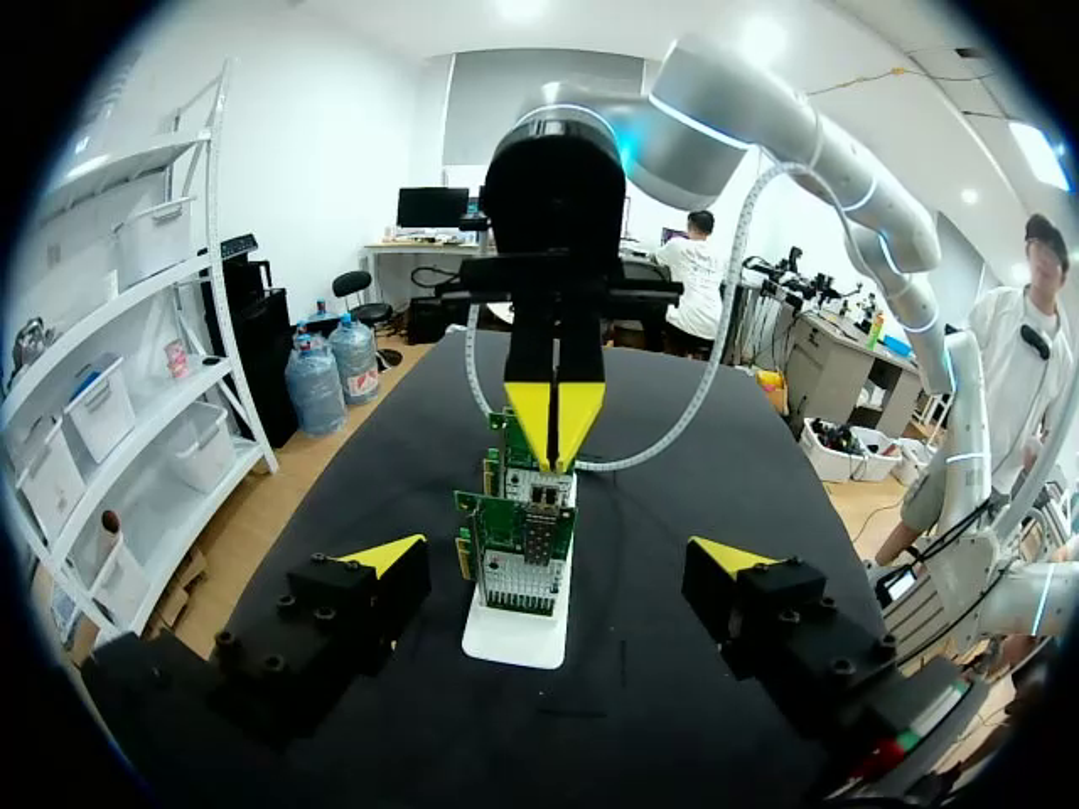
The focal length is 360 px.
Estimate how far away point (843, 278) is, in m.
2.336
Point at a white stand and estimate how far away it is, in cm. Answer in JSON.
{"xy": [499, 636], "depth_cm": 23.8}
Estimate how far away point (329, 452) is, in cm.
140.7
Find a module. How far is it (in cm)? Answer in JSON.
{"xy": [515, 538], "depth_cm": 19.4}
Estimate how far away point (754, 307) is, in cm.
231.7
